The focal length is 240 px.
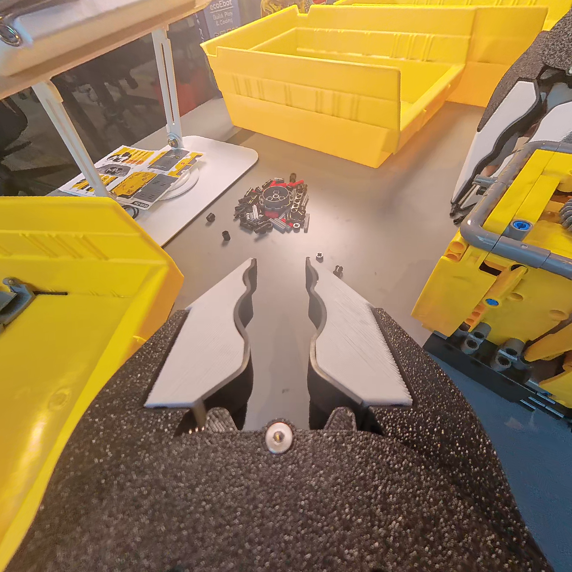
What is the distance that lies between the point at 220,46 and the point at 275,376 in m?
0.446

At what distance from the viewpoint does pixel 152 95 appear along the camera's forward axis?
2.031m

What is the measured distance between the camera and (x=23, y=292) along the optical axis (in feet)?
0.775

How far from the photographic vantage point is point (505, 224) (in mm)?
104

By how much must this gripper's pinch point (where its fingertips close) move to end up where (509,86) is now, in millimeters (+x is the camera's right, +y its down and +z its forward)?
(196, -160, 57)

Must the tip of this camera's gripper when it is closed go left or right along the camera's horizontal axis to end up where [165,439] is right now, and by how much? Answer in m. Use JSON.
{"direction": "left", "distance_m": 0.028}

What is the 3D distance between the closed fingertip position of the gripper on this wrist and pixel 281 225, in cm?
12.0

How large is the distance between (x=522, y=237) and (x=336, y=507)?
12.5 cm

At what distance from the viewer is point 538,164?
12.3 cm

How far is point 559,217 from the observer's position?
0.108 m

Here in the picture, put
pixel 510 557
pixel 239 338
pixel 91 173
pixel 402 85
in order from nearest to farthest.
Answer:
pixel 510 557, pixel 239 338, pixel 91 173, pixel 402 85

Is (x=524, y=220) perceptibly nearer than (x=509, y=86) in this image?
Yes

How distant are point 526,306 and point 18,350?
1.200 feet

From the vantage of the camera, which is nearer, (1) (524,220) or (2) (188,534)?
(2) (188,534)

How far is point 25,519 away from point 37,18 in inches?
10.34

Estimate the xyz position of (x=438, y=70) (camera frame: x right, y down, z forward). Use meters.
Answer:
(0.216, -0.307, 0.341)

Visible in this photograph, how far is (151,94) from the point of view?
2.032 meters

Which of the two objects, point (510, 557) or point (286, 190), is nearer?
point (510, 557)

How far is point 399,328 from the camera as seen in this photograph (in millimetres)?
86

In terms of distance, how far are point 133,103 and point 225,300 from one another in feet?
8.828

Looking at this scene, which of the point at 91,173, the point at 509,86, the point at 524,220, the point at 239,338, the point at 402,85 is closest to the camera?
the point at 239,338

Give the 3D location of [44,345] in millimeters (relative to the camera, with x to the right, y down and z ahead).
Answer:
(-210, 51, 209)

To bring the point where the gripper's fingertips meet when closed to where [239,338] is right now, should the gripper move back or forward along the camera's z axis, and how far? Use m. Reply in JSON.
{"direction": "back", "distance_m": 0.071}

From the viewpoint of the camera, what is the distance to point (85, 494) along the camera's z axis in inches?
1.84

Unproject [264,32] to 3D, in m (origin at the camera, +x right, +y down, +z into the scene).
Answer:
(-0.033, -0.403, 0.380)

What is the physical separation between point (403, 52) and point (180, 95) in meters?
2.028

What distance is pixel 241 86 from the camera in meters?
0.335
